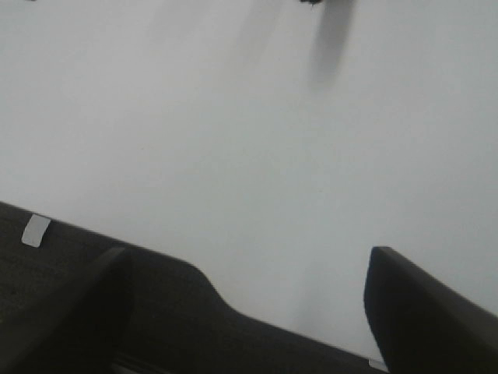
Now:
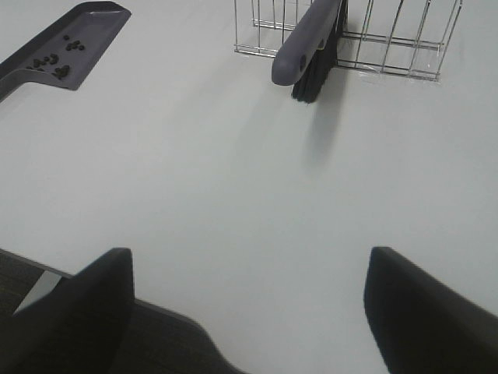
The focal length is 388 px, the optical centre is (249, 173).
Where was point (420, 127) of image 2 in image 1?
[447, 28]
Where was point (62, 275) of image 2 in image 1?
[51, 220]
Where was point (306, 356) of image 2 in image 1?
[309, 298]
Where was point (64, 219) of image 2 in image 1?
[45, 159]
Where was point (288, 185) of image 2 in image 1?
[290, 109]
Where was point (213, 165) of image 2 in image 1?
[204, 88]
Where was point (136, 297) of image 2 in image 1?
[132, 242]
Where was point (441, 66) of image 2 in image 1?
out of view
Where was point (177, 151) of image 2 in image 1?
[162, 72]
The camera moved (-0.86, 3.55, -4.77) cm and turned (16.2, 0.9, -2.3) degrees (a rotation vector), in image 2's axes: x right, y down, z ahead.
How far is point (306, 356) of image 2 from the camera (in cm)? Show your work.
Same point in image 1: (309, 298)
Lens distortion: small
Corrected for the turn = (309, 298) rotated by (-16.2, -0.9, 2.3) degrees = (303, 437)
Shift in y = 437 − 356 = 81 px
Pixels from centre = 437 − 173 = 264 px
Depth = (focal length × move down − pixels from centre × move ahead) / shift = (388 × 3.55 − 264 × (-4.77)) / 81 = (1377.4 − (-1259.28)) / 81 = 2636.68 / 81 = 32.6 cm
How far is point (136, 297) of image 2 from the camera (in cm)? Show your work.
Same point in image 1: (132, 242)
Lens distortion: small
Corrected for the turn = (132, 242) rotated by (-16.2, -0.9, 2.3) degrees = (108, 360)
Shift in y = 360 − 297 = 63 px
Pixels from centre = 360 − 173 = 187 px
Depth = (focal length × move down − pixels from centre × move ahead) / shift = (388 × 3.55 − 187 × (-4.77)) / 63 = (1377.4 − (-891.99)) / 63 = 2269.39 / 63 = 36.0 cm
